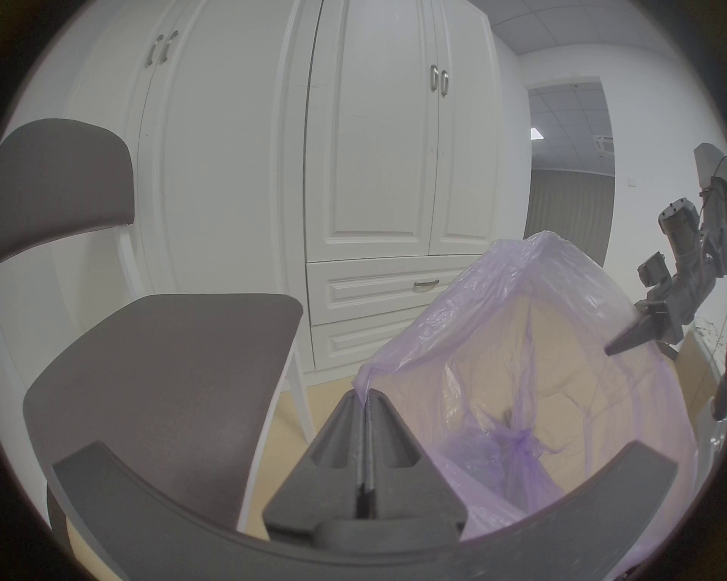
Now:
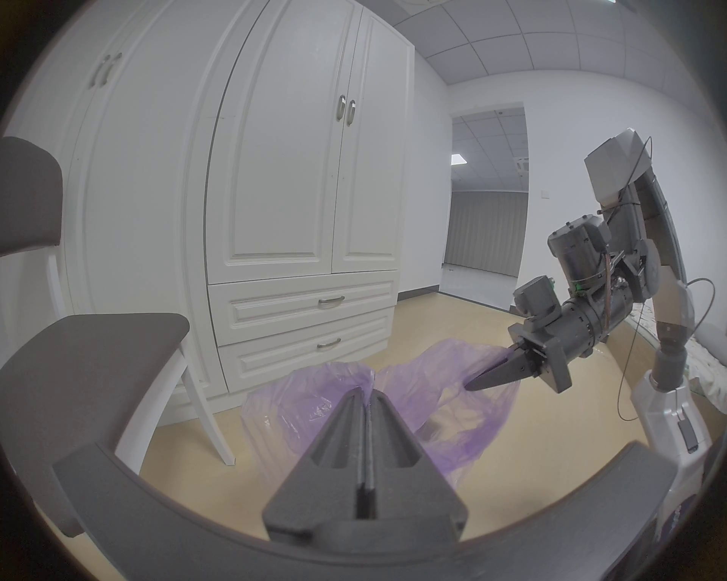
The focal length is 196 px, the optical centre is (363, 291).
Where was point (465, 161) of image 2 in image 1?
[541, 136]
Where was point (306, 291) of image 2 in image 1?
[403, 272]
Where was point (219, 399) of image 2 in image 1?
[304, 377]
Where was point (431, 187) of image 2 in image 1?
[512, 164]
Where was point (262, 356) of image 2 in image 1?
[353, 337]
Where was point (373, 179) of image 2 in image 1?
[470, 155]
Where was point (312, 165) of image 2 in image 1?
[412, 138]
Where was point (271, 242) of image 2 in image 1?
[373, 219]
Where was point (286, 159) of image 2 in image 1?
[385, 131]
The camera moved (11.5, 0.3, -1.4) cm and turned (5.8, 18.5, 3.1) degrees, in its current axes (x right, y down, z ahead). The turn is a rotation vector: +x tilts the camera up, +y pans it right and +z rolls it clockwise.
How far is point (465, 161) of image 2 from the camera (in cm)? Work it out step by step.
In image 1: (541, 136)
Lens distortion: too large to triangulate
Depth by eye ≈ 386.6 cm
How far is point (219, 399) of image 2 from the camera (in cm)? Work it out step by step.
In image 1: (304, 377)
Lens distortion: too large to triangulate
Depth by eye ≈ 50.6 cm
